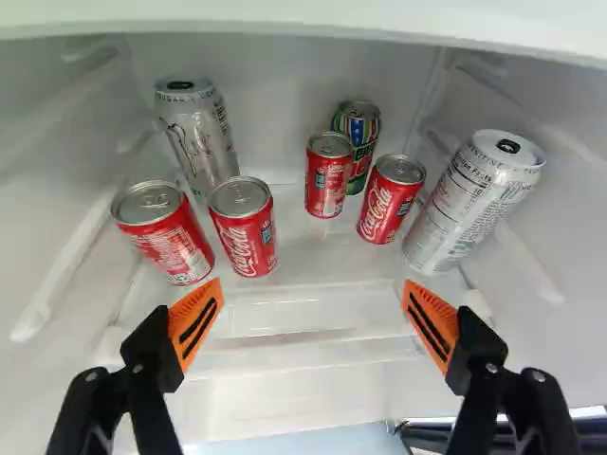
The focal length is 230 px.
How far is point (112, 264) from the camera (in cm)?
22.0
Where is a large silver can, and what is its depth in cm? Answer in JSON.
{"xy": [491, 172], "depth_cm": 16.9}
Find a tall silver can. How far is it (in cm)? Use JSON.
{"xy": [191, 108], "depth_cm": 20.8}
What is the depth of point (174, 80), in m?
0.223
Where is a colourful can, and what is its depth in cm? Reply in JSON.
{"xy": [153, 212], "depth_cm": 18.4}
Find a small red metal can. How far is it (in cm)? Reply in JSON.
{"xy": [396, 177], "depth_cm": 23.0}
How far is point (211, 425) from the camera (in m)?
0.445
